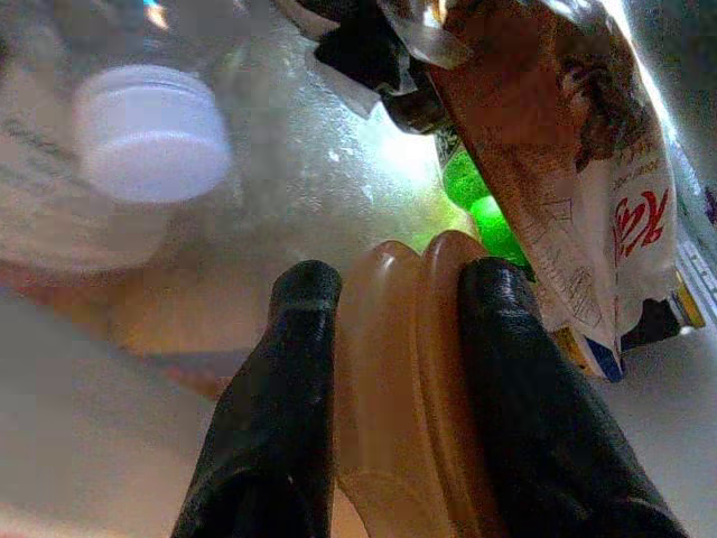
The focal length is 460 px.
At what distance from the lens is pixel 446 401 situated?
0.069m

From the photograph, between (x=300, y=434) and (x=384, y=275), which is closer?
(x=300, y=434)

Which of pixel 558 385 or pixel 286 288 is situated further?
pixel 286 288

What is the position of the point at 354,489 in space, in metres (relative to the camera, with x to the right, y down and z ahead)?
(-0.001, 0.036, 0.073)

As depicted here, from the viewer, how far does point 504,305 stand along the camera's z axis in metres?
0.076

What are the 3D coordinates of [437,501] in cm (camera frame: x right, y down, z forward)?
(1.0, 3.2, 6.2)

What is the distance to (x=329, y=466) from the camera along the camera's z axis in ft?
0.203

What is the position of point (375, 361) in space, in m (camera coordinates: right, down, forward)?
(0.002, 0.016, 0.078)

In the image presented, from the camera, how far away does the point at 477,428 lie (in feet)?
0.223

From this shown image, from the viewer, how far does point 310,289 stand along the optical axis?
0.087 metres

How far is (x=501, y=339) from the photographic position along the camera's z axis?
2.73 inches

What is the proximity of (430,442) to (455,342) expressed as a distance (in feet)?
0.061

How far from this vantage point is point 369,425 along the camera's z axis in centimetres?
7.3

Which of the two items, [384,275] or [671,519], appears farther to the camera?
[384,275]

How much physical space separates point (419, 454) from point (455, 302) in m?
0.030

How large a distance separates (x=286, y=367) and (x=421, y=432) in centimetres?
2.2

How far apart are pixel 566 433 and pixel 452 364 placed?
2.2 cm

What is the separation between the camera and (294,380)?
64mm

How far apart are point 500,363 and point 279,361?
0.032 meters

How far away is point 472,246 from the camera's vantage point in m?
0.106

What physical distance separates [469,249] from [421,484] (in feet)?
0.180
